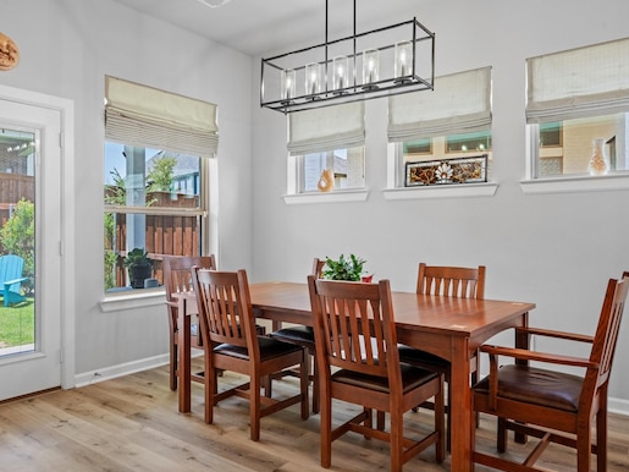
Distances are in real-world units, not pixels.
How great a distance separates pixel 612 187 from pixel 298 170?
2.76m

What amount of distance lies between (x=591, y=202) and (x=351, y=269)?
5.73ft

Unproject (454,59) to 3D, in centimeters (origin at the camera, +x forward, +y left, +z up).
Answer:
(396, -111, 139)

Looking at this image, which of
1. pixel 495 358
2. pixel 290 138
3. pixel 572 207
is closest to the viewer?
pixel 495 358

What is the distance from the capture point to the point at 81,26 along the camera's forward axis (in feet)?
12.4

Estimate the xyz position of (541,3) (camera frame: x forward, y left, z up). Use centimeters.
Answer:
(357, -161, 165)

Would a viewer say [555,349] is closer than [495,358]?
No

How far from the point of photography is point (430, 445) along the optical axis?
8.44 feet

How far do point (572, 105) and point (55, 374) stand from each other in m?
4.13

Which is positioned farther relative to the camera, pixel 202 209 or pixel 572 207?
pixel 202 209

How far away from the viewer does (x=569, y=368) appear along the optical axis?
3.50m

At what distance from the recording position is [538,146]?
3.68 meters

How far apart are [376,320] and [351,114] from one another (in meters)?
2.76

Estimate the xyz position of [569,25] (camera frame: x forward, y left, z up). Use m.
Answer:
(3.47, -1.76, 1.45)

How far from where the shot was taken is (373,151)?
4.43 m

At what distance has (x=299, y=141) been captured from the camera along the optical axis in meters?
4.92

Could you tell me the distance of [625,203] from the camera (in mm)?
3278

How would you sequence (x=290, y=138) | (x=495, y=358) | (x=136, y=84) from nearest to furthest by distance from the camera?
(x=495, y=358), (x=136, y=84), (x=290, y=138)

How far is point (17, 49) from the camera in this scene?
3.39 metres

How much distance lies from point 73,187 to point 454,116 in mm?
2988

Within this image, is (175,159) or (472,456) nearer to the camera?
(472,456)

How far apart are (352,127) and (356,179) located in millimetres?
466

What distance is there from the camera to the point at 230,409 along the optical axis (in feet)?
10.9
